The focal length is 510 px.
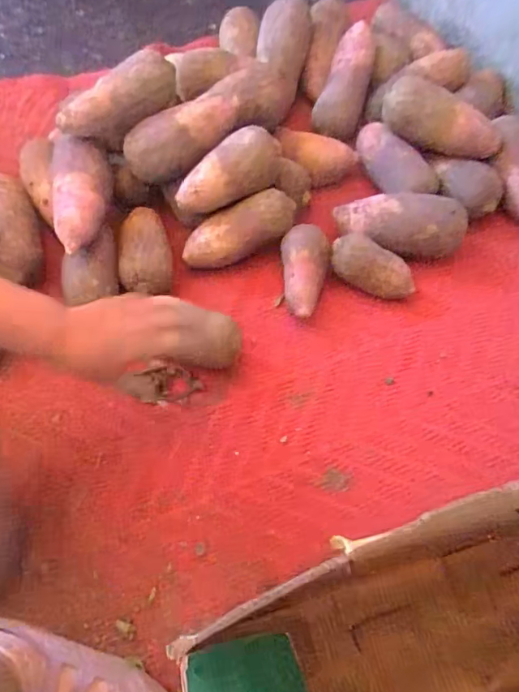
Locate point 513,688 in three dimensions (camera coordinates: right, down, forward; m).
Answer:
(0.237, 0.319, 0.465)

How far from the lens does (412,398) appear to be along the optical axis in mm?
614

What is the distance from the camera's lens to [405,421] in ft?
1.97

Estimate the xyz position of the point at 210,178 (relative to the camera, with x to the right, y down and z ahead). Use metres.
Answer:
(-0.061, -0.204, 0.634)

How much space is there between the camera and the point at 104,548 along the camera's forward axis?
53.3cm

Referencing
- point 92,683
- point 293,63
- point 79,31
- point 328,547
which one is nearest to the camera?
point 92,683

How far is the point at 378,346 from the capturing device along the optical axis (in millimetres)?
648

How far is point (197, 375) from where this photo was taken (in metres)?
0.62

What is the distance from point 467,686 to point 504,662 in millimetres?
43

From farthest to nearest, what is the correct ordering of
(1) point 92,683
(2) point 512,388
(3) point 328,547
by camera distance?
(2) point 512,388 > (3) point 328,547 > (1) point 92,683

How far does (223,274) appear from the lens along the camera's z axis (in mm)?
660

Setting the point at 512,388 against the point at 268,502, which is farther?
the point at 512,388

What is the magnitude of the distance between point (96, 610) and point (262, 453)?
24.2 cm

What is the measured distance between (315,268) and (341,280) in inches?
1.59

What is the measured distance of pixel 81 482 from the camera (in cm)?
56.8

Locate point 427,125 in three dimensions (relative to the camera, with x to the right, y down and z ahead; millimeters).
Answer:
(217, -284, 686)

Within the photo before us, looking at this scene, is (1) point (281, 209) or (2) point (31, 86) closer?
(1) point (281, 209)

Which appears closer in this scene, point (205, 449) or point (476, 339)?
point (205, 449)

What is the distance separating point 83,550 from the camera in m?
0.53

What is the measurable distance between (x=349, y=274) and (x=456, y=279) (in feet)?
0.51

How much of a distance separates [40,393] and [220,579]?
306 millimetres

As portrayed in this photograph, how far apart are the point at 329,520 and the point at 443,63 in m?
0.64

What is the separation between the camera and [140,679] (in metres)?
0.45
